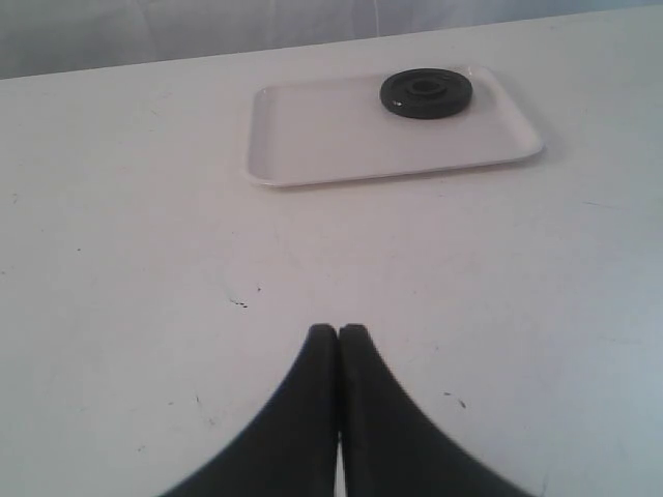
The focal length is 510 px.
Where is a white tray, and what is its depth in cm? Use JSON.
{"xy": [318, 132], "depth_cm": 49.1}
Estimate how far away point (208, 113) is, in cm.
54.6
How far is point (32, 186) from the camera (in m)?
0.460
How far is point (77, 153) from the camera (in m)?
0.498
